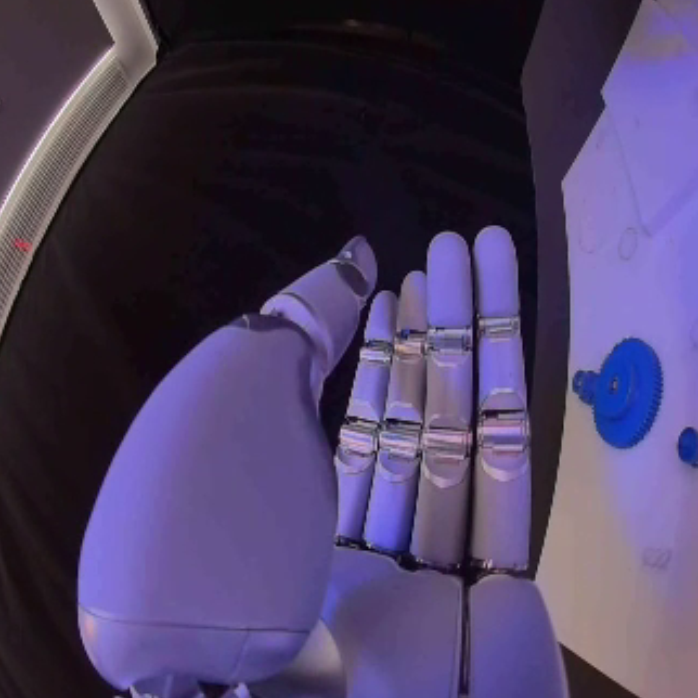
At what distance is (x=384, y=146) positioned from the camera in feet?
2.432

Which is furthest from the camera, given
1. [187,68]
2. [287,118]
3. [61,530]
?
[187,68]

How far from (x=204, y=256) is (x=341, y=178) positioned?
387mm

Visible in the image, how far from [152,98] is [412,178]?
1.281 m

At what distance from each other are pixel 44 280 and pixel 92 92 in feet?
2.986

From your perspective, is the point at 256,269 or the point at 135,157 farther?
the point at 135,157

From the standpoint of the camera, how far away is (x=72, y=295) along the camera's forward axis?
70.8cm

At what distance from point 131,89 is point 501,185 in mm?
1844

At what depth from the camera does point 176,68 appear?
1071mm

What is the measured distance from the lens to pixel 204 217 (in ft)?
2.377

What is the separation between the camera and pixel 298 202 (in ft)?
2.314

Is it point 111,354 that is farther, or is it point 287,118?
point 287,118

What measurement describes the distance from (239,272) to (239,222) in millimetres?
128

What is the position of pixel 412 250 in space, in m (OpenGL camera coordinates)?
(0.144, 0.175, -0.641)

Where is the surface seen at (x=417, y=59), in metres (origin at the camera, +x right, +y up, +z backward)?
(0.273, 0.831, -0.870)

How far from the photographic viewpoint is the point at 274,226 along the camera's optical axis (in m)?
0.690

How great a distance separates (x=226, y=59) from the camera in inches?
39.23

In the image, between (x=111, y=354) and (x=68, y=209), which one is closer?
(x=111, y=354)

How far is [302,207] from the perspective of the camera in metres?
0.699

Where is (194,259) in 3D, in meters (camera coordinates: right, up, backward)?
(-0.399, 0.196, -0.687)

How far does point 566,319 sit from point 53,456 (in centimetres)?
115.4

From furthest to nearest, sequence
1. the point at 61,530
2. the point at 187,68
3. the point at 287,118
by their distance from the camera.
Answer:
the point at 187,68 → the point at 287,118 → the point at 61,530

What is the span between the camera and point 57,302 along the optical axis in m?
0.709
